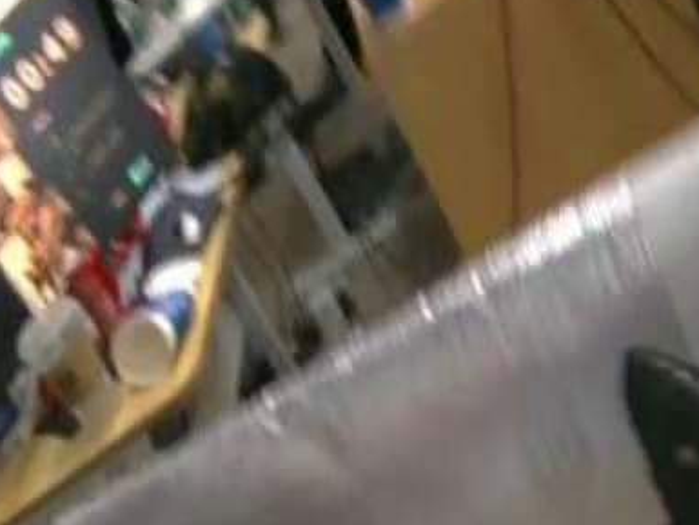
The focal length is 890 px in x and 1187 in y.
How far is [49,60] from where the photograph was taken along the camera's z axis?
132.2 centimetres

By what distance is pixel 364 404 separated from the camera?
1.068 ft

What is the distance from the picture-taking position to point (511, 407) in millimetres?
315

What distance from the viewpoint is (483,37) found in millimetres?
1437

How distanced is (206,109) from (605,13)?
2.359 ft

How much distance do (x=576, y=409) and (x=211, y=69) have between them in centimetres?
152.4

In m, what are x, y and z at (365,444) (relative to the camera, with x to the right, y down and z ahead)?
(0.005, 0.051, 0.329)

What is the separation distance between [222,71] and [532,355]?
149.4cm

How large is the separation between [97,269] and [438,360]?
980mm

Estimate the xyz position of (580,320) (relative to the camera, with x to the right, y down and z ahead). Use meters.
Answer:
(0.075, 0.015, 0.304)

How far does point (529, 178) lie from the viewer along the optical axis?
151.2cm

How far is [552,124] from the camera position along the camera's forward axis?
1.49 metres

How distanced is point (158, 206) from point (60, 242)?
0.698 feet

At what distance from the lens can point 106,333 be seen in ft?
4.01

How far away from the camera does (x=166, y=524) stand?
0.35 m

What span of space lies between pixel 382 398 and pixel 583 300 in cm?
7.3

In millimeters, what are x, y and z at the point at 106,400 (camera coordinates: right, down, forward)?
(-349, 149, 1220)

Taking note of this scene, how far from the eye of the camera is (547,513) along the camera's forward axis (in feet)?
1.08
